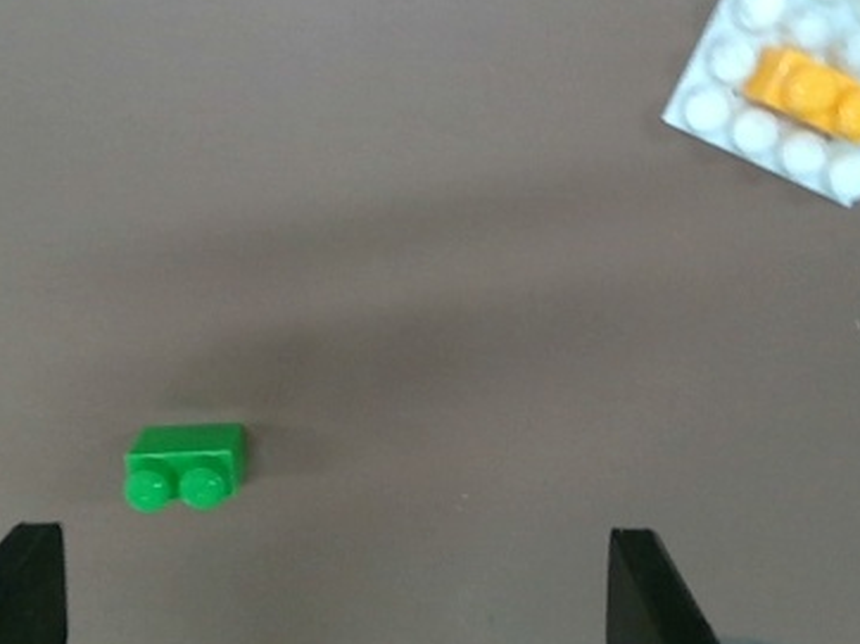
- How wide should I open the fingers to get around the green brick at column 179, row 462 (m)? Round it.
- 0.07 metres
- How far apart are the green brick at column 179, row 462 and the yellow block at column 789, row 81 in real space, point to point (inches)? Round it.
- 16 inches
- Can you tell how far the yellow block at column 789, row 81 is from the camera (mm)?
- 508 millimetres
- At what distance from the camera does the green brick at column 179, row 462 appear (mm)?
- 535 millimetres
